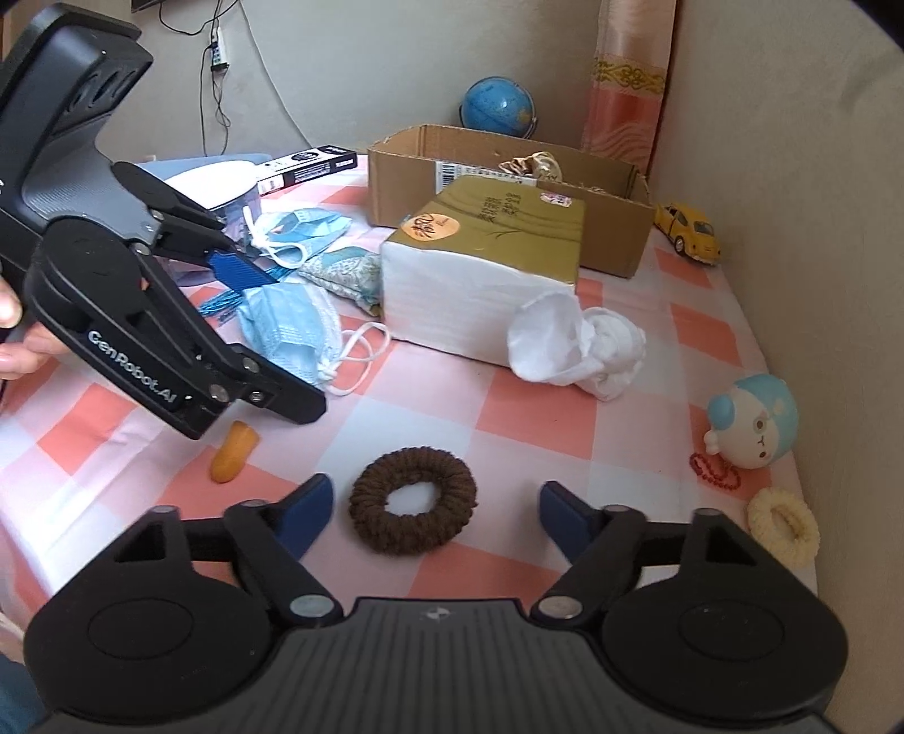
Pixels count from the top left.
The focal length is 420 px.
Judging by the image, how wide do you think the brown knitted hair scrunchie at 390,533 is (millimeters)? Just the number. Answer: 47
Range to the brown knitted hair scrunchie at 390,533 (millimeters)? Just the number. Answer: 139
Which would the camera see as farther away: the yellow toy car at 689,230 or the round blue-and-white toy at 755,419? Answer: yellow toy car
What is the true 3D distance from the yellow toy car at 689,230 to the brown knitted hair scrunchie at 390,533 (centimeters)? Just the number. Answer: 40
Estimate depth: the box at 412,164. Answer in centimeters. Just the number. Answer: 29
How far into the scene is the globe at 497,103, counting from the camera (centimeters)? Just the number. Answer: 90
